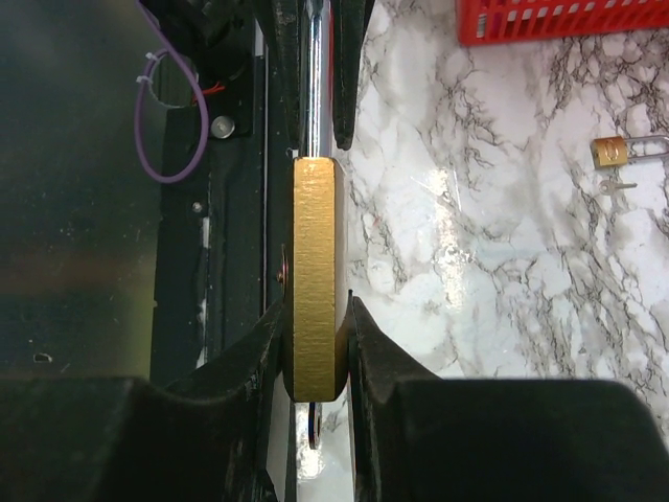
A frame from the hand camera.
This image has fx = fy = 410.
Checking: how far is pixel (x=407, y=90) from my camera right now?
roughly 18.4 inches
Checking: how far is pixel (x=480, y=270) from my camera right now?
roughly 16.1 inches
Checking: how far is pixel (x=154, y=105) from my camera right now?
roughly 20.3 inches
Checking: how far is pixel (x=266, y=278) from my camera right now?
roughly 17.5 inches
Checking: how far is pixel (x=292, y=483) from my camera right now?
roughly 15.4 inches
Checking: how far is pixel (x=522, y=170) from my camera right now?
roughly 16.7 inches
